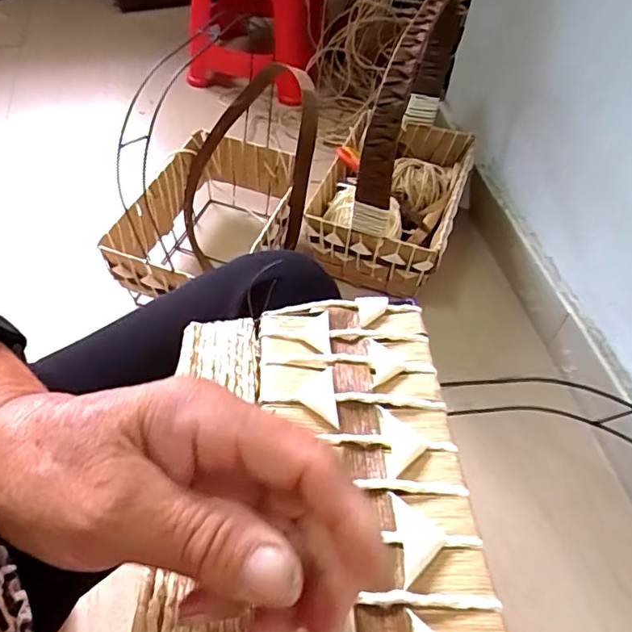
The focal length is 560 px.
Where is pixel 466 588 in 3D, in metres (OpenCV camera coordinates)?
(0.062, 0.111, 0.233)

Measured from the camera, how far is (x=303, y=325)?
0.35 metres

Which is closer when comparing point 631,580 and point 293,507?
point 293,507

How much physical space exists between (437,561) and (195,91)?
136.5 cm

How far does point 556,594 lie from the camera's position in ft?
2.42

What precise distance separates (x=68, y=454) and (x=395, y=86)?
655 millimetres

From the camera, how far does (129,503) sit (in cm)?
15.9

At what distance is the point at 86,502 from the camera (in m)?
0.16

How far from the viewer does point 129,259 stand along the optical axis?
0.82 meters

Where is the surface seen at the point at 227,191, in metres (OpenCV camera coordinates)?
(-0.177, -0.248, 1.097)

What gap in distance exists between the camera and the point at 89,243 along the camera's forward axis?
179.0 cm

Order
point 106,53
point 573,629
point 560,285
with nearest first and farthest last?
point 573,629, point 560,285, point 106,53

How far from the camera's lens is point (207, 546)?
0.531 feet

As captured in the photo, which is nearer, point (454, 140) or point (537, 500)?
point (537, 500)

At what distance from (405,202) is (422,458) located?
79.7cm

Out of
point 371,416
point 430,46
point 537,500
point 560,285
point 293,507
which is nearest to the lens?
point 293,507

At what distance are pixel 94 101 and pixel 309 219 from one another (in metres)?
1.01

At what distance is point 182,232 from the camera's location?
103.2cm

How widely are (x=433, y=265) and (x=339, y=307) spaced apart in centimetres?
56.0

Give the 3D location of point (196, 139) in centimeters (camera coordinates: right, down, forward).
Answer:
(-21.9, -32.4, 100.7)

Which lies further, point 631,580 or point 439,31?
point 439,31

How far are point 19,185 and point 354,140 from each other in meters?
1.23

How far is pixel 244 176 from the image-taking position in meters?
1.07
